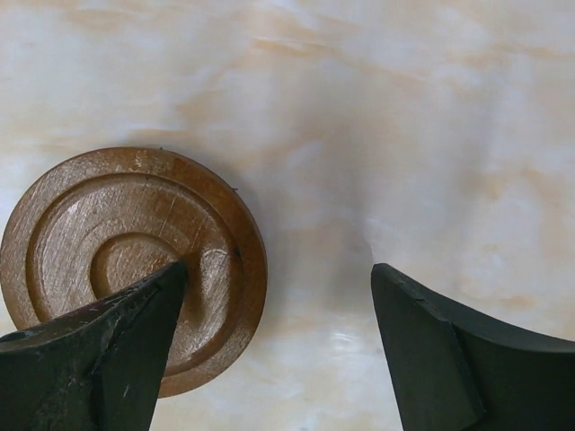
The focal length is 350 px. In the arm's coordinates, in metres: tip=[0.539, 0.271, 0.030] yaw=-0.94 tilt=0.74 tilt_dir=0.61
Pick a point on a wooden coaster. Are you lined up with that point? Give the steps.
Wooden coaster: at (112, 215)
Where the gripper would land if it went straight down: (278, 263)
Error right in the image ≈ -0.066 m
Error up in the image ≈ 0.022 m
Image right, in the arm's axes = (cos(yaw), sin(yaw)) = (cos(-0.94), sin(-0.94)) = (0.590, -0.808)
Image up, in the arm's axes = (-sin(yaw), cos(yaw)) = (0.808, 0.590)
Move = error right * image right + error up * image up = -0.066 * (0.590, -0.808) + 0.022 * (0.808, 0.590) = (-0.021, 0.066) m
Goal = tip + move = (0.539, 0.271) + (-0.021, 0.066) = (0.518, 0.337) m
Length of the move = sqrt((-0.021)^2 + 0.066^2) = 0.069 m
Lined up (within 0.02 m)? 0.069 >= 0.02, so no
